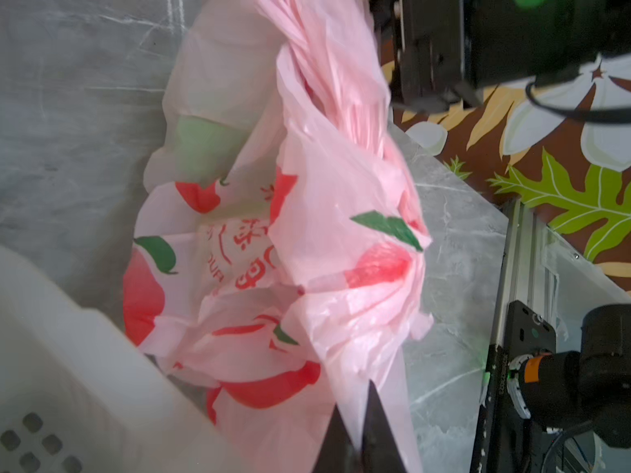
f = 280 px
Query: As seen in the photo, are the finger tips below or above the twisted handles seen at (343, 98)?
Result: Below
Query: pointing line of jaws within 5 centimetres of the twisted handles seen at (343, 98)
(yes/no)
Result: No
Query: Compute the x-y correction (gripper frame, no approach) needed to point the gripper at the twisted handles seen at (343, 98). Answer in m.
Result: left: 0.01; up: 0.09
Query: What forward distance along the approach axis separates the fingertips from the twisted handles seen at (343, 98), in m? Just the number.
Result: 0.07
